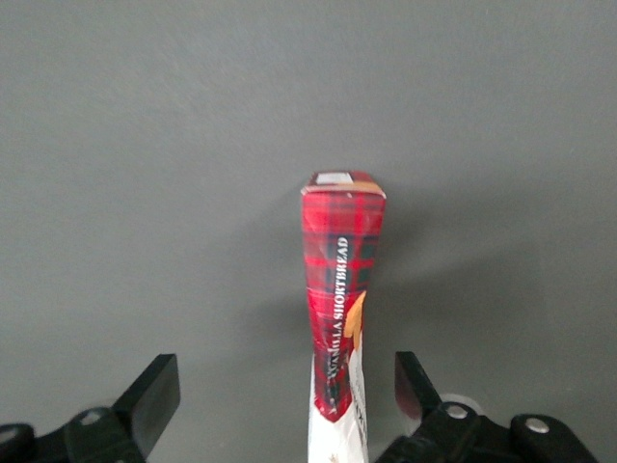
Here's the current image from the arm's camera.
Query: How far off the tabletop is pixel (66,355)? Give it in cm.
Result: 0.0 centimetres
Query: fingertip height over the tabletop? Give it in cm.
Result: 13.5 centimetres
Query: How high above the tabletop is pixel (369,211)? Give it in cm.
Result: 10.8 centimetres
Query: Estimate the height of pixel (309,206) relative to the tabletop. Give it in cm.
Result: 10.6 centimetres
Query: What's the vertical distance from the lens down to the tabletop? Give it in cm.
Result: 28.2 centimetres
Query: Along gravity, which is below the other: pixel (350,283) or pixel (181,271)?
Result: pixel (181,271)
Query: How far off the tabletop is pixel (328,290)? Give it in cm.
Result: 11.4 centimetres
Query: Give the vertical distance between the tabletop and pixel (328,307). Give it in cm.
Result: 11.4 centimetres
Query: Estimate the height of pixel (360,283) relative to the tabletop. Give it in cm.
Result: 10.8 centimetres
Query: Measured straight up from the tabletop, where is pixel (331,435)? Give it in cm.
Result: 11.2 centimetres
